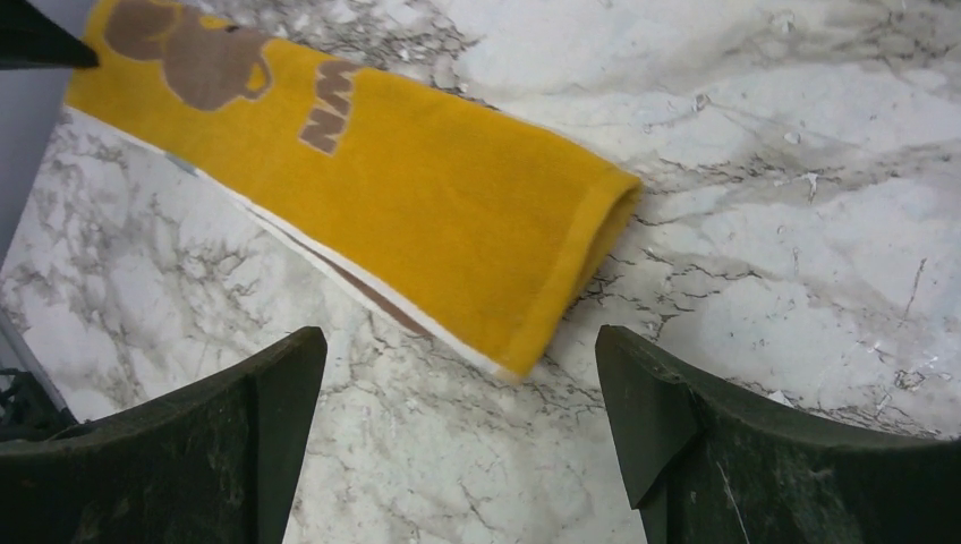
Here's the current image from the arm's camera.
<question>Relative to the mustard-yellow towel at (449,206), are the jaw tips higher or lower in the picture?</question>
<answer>The jaw tips are lower in the picture.</answer>
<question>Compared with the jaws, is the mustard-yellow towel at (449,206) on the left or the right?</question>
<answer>Left for the mustard-yellow towel.</answer>
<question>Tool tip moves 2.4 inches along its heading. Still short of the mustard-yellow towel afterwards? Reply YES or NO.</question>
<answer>YES</answer>
